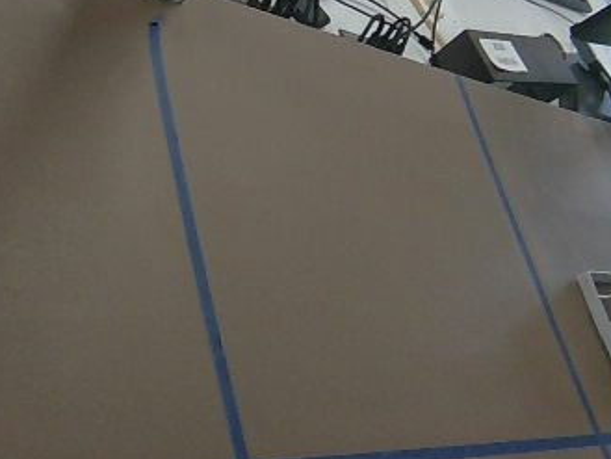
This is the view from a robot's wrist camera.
### hey which is further back, the point at (10, 331) or the point at (533, 420)
The point at (533, 420).

### hey which is further back, the point at (459, 385) or the point at (149, 339)
The point at (459, 385).

### What's the camera's distance to the point at (290, 142) (cm)?
68.0 centimetres.

### The point at (101, 4) from the point at (10, 331), distance (cm)?
27.7 centimetres.

### Find the depth of the point at (101, 4). I need it in cm.
63.4 centimetres.

### What distance separates the point at (155, 80) from the camera (cm)?
63.6 centimetres.

### How far is the point at (149, 339) from the point at (459, 385) (cm)?
23.6 centimetres.

### In three-dimensional space, how far apart are the point at (533, 420) and the point at (290, 142) (cm)?
27.7 centimetres.

